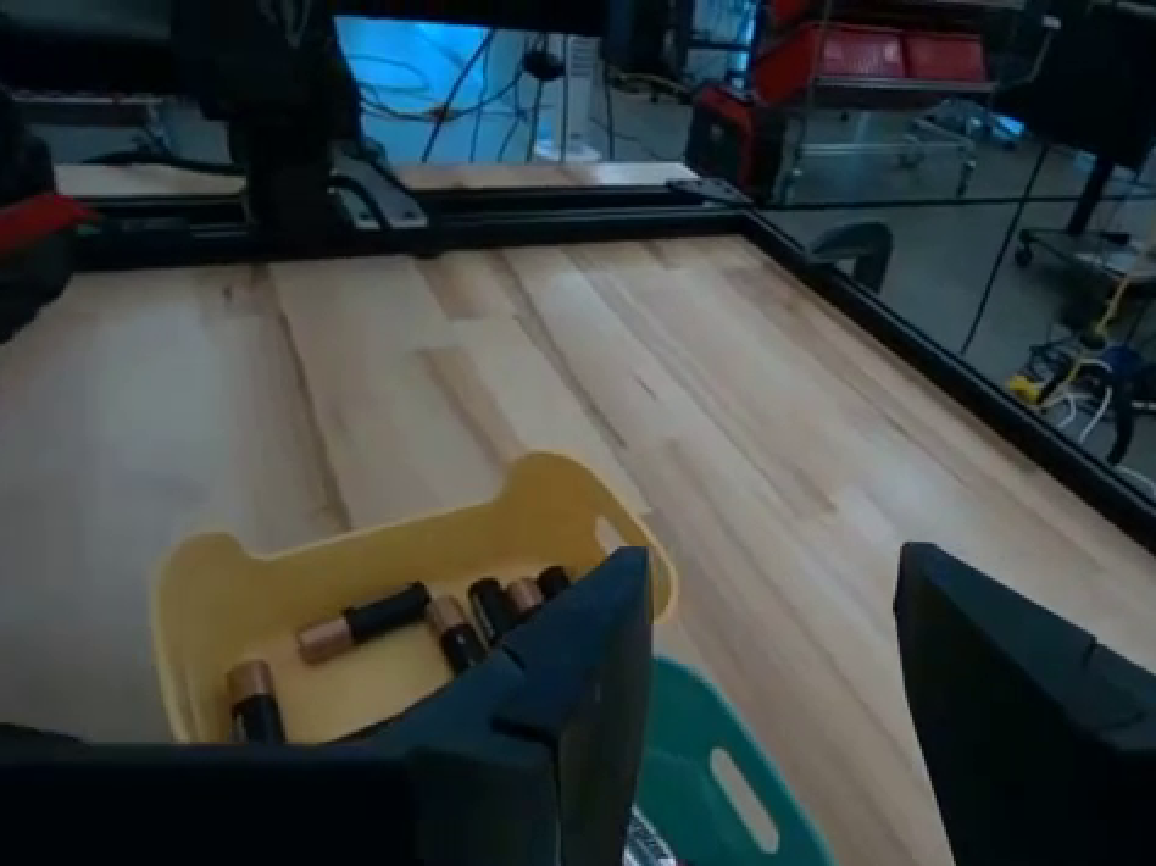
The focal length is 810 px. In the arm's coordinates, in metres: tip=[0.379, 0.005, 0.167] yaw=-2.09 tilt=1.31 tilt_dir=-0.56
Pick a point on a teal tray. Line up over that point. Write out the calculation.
Teal tray: pixel (691, 728)
Going straight down, the gripper lands: below the image
Error right in the image ≈ 0.011 m
Error up in the image ≈ 0.071 m
Image right, in the arm's axes = (cos(yaw), sin(yaw)) = (cos(-2.09), sin(-2.09)) = (-0.496, -0.868)
Image up, in the arm's axes = (-sin(yaw), cos(yaw)) = (0.868, -0.496)
Move = error right × image right + error up × image up = 0.011 × (-0.496, -0.868) + 0.071 × (0.868, -0.496) = (0.056, -0.045) m
Target = tip + move = (0.379, 0.005) + (0.056, -0.045) = (0.435, -0.040) m
Distance to move = √(0.056² + (-0.045)²) = 0.072 m
Lined up already (within 0.02 m)? 0.072 ≥ 0.02, so no
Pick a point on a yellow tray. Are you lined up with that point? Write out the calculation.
Yellow tray: pixel (235, 598)
Going straight down, the gripper lands: below the image
Error right in the image ≈ -0.145 m
Error up in the image ≈ 0.112 m
Image right, in the arm's axes = (cos(yaw), sin(yaw)) = (cos(-2.09), sin(-2.09)) = (-0.496, -0.868)
Image up, in the arm's axes = (-sin(yaw), cos(yaw)) = (0.868, -0.496)
Move = error right × image right + error up × image up = -0.145 × (-0.496, -0.868) + 0.112 × (0.868, -0.496) = (0.169, 0.070) m
Target = tip + move = (0.379, 0.005) + (0.169, 0.070) = (0.548, 0.075) m
Distance to move = √(0.169² + 0.070²) = 0.183 m
Lined up (within 0.02 m)? 0.183 ≥ 0.02, so no
